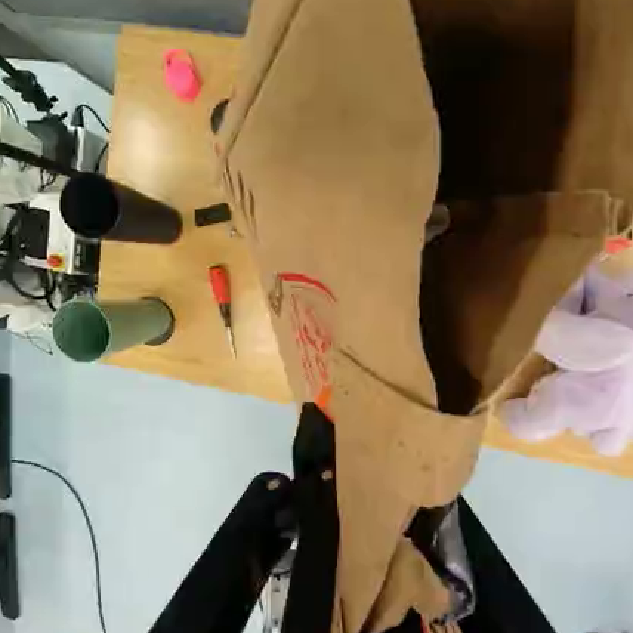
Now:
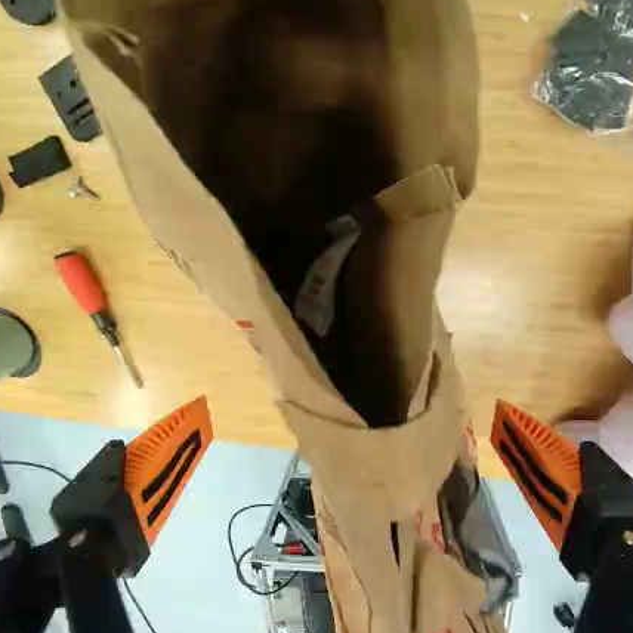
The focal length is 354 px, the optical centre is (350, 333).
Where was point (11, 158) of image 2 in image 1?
[196, 210]
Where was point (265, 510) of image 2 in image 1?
hidden
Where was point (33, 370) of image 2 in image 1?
[161, 341]
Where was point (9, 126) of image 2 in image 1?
[200, 194]
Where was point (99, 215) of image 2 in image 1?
[240, 248]
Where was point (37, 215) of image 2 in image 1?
[202, 243]
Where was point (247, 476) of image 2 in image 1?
hidden
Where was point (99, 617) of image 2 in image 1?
on the gripper
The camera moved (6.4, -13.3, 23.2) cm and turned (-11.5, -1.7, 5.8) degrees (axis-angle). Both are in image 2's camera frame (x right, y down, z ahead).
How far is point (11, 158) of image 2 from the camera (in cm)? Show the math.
In image 1: (196, 210)
Lens distortion: too large to triangulate
Depth ≈ 35.0 cm
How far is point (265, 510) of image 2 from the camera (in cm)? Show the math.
In image 1: hidden, so can't triangulate
Depth ≈ 141.4 cm
